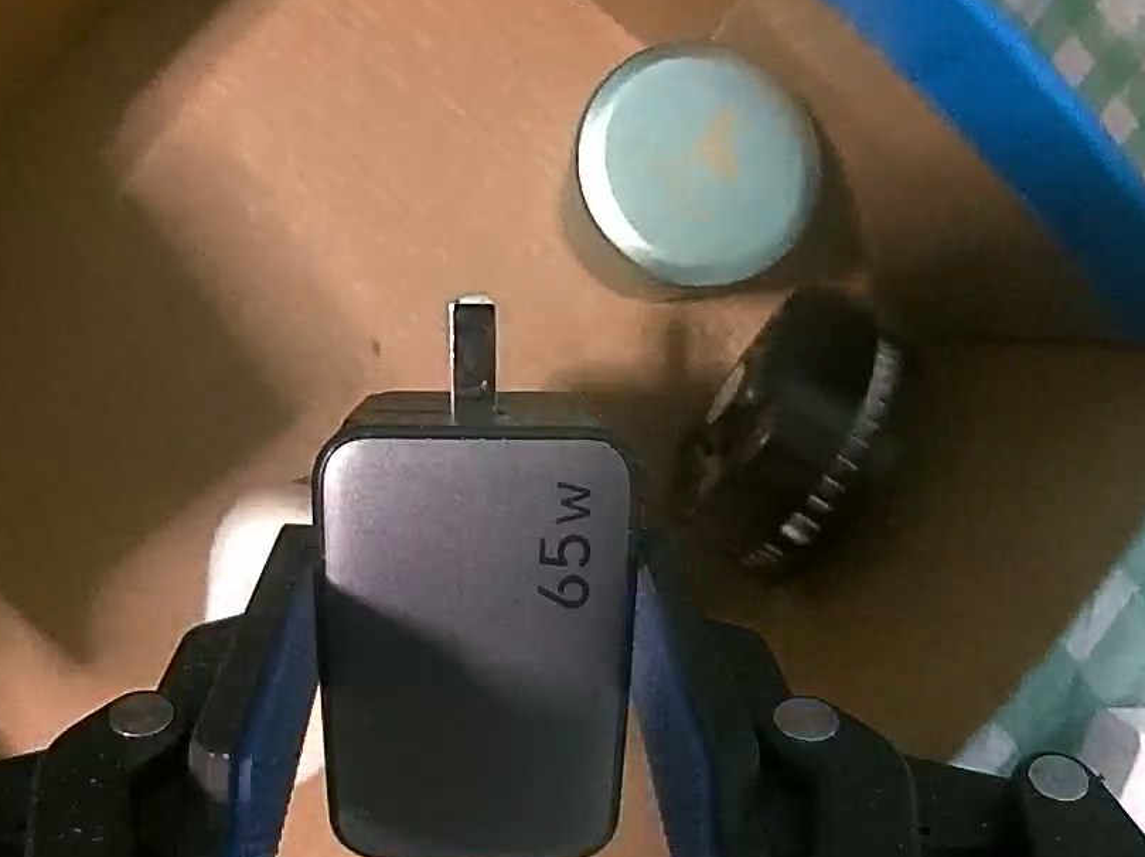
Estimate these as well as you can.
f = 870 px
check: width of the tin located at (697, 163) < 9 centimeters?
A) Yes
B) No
A)
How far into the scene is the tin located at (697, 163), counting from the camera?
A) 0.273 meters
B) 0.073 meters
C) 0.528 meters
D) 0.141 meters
D)
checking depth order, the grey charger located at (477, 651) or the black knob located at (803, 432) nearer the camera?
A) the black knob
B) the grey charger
B)
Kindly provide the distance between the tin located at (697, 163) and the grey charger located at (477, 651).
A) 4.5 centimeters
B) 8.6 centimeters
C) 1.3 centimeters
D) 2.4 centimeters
B)
